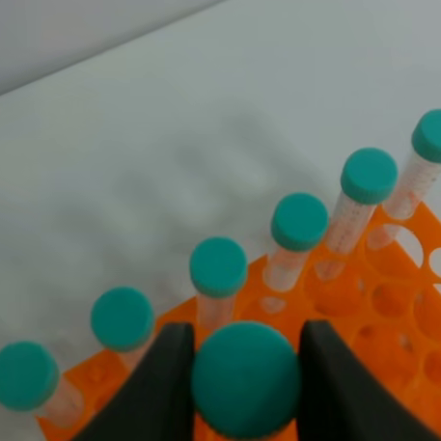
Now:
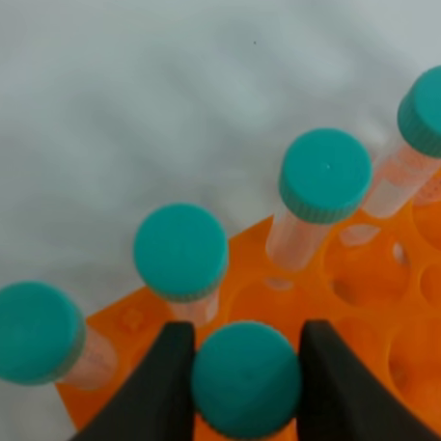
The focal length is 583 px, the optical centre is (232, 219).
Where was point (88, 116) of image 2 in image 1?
[62, 230]
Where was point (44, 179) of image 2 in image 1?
[28, 280]
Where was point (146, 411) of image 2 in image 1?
on the gripper
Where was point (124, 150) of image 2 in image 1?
[89, 255]
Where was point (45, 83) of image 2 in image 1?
[29, 206]
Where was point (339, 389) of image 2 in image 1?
on the gripper
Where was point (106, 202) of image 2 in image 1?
[76, 296]
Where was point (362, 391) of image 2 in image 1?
on the gripper
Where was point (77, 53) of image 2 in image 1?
[54, 182]
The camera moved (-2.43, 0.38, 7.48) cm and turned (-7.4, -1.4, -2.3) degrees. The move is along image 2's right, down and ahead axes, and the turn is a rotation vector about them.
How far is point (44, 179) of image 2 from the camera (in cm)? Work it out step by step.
Match in image 1: (28, 280)
Lens distortion: small
With the camera's turn undone = (28, 280) rotated by (7.4, 1.4, 2.3) degrees = (44, 196)
Parallax in y = 196 - 179 = 17 px
Pixels from centre = 196 - 219 = -23 px
Depth = (focal length × move down - pixels from centre × move ahead) / parallax = (583 × 0.38 - (-23) × 7.48) / 17 = (221.54 - (-172.04)) / 17 = 393.58 / 17 = 23.2 cm
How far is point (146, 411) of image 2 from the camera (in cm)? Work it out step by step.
Match in image 1: it moves with the camera, so can't triangulate
Estimated depth ≈ 8.7 cm
